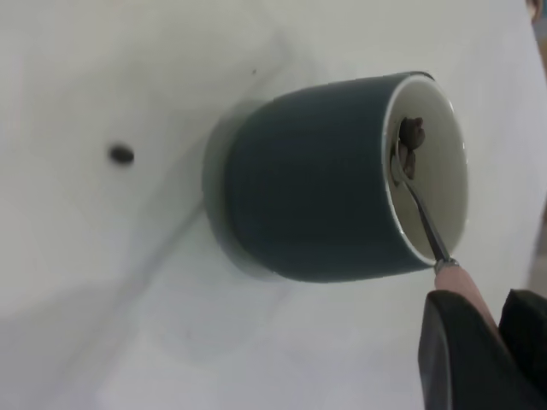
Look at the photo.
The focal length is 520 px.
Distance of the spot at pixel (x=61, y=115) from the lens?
I'd estimate 19.9 cm.

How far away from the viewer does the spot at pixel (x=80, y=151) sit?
Maybe 20.3 cm.

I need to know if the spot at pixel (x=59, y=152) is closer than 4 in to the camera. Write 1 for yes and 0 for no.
0

